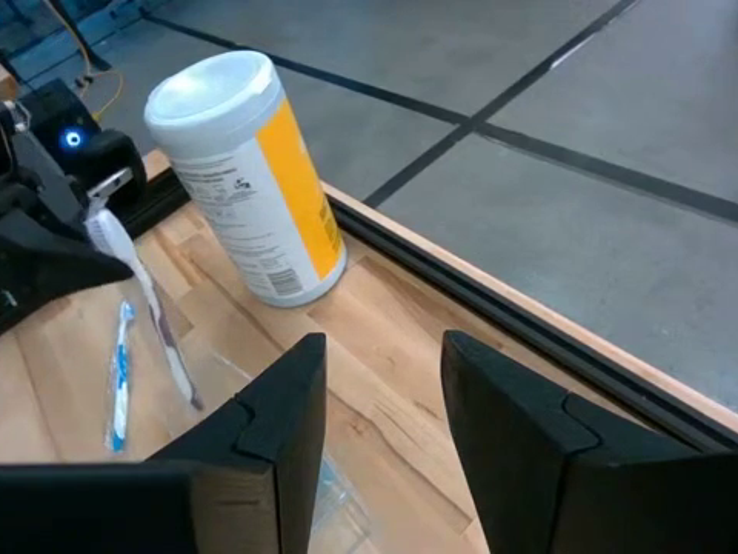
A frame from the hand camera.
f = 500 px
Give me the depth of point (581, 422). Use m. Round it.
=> 0.07
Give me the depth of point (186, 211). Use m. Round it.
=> 0.64
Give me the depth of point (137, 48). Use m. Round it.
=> 3.70
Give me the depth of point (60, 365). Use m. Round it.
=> 0.52
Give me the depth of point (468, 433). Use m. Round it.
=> 0.10
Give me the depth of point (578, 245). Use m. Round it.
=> 1.52
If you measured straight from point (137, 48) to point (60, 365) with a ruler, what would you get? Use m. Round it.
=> 3.94
